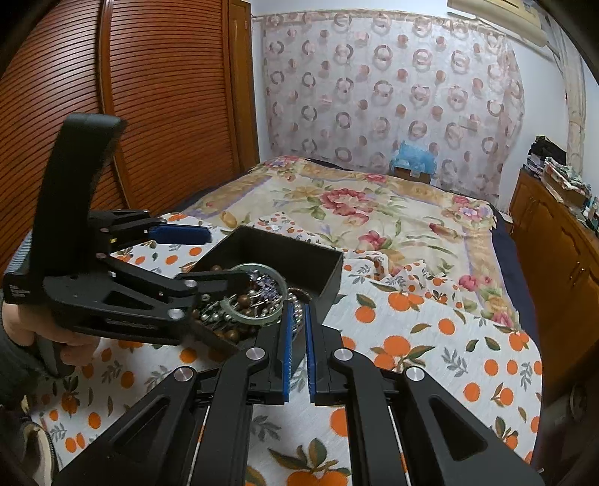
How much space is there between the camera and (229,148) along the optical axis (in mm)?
1190

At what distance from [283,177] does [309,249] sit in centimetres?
107.6

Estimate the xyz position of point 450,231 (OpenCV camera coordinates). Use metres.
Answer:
(0.643, -0.086, 0.820)

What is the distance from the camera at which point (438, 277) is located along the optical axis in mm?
603

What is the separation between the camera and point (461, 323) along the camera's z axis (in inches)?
7.88

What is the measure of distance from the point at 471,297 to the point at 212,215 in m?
0.950

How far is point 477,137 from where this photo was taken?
1.226 m

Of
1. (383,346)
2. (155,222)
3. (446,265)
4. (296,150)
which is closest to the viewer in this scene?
(155,222)

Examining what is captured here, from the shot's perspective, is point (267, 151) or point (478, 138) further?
point (267, 151)

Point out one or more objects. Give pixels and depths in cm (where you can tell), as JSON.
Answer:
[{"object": "slatted wardrobe", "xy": [169, 94], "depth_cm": 71.2}, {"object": "bangle", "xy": [243, 318]}, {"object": "box", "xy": [330, 277]}]

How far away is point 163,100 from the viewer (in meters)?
0.706

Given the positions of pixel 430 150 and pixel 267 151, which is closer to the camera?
pixel 430 150

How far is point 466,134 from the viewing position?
127.1 centimetres

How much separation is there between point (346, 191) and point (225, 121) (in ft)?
2.528

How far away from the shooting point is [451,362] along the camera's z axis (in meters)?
0.171

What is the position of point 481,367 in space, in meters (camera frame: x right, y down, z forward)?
(0.187, 0.117, 0.157)

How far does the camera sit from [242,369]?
0.068 metres

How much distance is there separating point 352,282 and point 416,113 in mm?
1846
